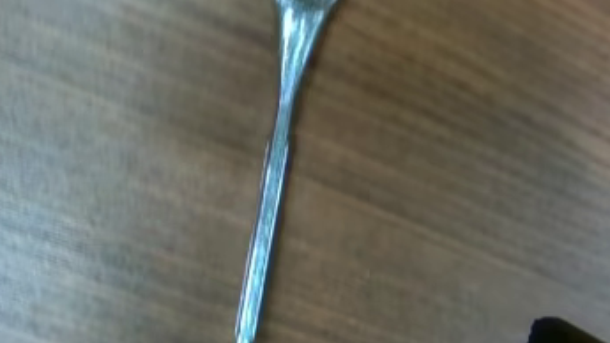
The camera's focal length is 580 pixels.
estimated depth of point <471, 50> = 14.3 centimetres
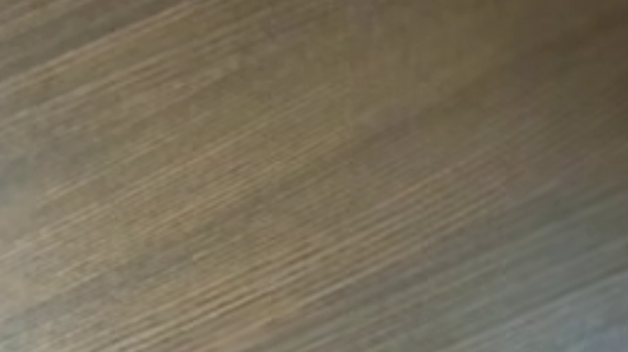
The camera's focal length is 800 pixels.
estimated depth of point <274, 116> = 32.7 centimetres
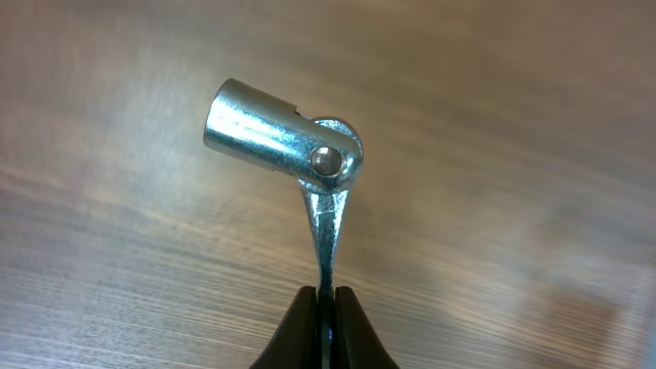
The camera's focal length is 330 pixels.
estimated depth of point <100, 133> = 18.1 centimetres
